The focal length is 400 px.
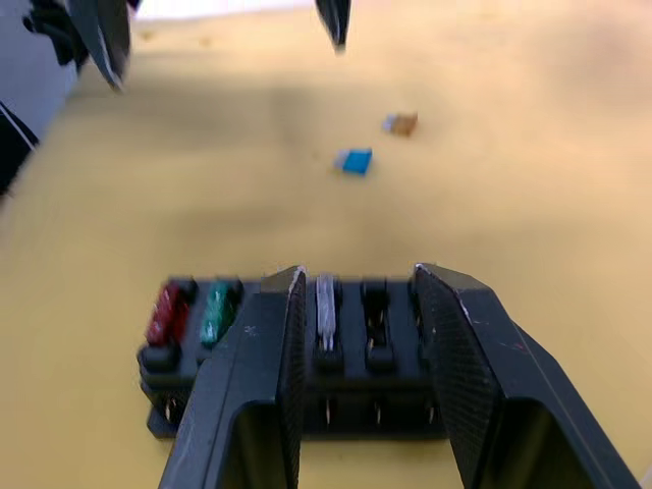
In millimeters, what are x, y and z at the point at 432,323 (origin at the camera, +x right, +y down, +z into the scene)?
(25, 19, 97)

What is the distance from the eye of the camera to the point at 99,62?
0.12 m

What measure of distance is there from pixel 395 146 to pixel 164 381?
0.17 m

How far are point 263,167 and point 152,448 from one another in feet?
0.45

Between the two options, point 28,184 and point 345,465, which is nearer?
point 345,465

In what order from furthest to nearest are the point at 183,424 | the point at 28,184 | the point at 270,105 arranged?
the point at 270,105 > the point at 28,184 > the point at 183,424

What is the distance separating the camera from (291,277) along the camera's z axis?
0.293ft

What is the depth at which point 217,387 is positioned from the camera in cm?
6.0

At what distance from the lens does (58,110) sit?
25.9 centimetres

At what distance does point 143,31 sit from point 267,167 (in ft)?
0.75

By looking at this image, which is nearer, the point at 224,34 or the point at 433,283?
the point at 433,283

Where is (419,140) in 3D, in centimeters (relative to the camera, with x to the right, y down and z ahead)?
(5.2, -6.0, 22.5)

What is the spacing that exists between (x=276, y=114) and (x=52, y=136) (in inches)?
5.36

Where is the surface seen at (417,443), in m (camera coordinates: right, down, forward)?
(0.027, 0.059, 0.120)

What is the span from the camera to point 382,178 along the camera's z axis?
0.669 ft

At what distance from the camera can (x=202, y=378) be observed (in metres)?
0.06

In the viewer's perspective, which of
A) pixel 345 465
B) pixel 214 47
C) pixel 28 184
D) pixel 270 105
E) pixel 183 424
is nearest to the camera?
pixel 183 424

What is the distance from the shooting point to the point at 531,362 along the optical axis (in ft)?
0.21

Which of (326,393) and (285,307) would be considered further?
(326,393)

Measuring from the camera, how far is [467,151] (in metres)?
0.22

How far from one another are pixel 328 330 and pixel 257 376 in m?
0.05

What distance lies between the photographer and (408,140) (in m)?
0.23
